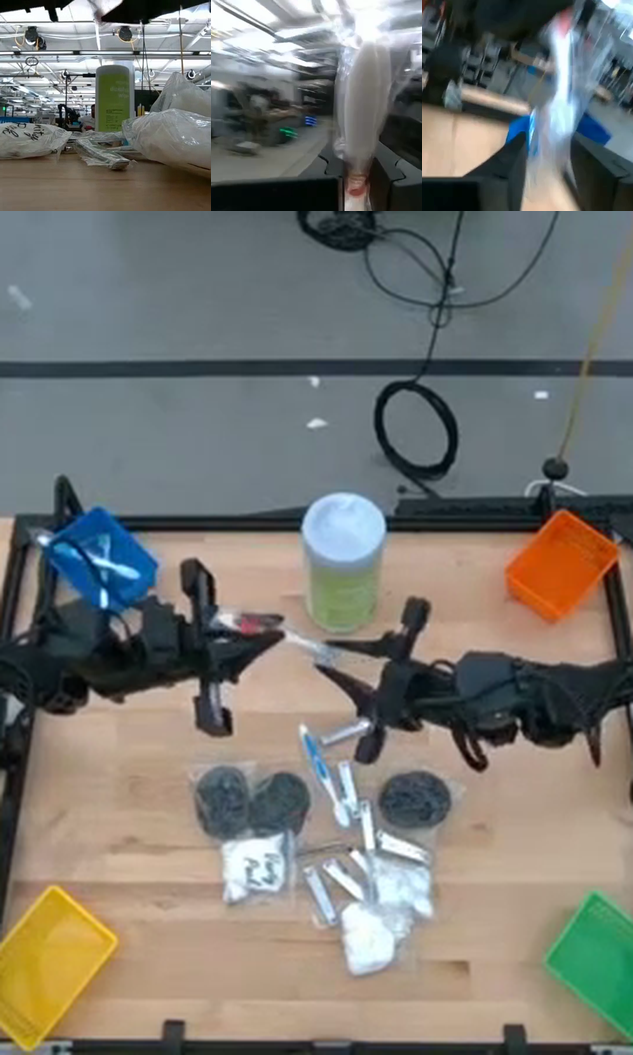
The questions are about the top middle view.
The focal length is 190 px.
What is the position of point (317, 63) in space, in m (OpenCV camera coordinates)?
(0.035, -1.103, 4.981)

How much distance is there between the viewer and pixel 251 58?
484.8 centimetres

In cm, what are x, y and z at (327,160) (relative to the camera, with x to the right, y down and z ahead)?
(0.5, 2.1, 7.3)

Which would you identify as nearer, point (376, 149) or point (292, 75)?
point (376, 149)

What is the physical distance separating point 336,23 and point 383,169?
4469 mm

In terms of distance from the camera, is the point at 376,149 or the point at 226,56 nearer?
the point at 376,149

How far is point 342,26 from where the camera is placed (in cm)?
405.4

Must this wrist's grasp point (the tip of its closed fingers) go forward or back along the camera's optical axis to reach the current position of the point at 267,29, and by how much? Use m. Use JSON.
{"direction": "forward", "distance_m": 4.425}

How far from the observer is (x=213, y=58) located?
4.743 metres

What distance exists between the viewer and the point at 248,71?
487.0 centimetres

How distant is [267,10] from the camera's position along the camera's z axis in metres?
4.419

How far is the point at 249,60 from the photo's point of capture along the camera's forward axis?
15.894ft

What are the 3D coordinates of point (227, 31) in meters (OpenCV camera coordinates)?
(-2.049, -1.725, 4.650)

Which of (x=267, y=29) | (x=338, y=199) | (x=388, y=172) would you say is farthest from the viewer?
(x=267, y=29)

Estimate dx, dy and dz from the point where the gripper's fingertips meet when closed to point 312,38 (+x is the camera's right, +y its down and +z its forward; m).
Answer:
(-0.118, -1.644, 4.580)

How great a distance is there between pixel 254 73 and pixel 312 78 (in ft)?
4.734

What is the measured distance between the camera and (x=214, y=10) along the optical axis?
14.783ft

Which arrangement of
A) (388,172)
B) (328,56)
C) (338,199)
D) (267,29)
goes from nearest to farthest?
1. (338,199)
2. (388,172)
3. (267,29)
4. (328,56)

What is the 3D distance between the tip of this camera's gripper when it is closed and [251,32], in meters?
5.163

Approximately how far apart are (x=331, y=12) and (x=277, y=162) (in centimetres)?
310.4

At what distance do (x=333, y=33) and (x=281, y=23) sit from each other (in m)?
1.215

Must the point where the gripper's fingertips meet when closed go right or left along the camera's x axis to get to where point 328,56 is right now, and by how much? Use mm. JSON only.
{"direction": "right", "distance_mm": 303}

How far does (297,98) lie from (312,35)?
5.226 ft

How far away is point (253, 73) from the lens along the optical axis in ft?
16.027

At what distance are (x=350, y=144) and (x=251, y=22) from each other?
5.150 metres

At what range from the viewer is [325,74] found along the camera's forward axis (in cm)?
505.0

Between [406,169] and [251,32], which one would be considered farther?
[251,32]
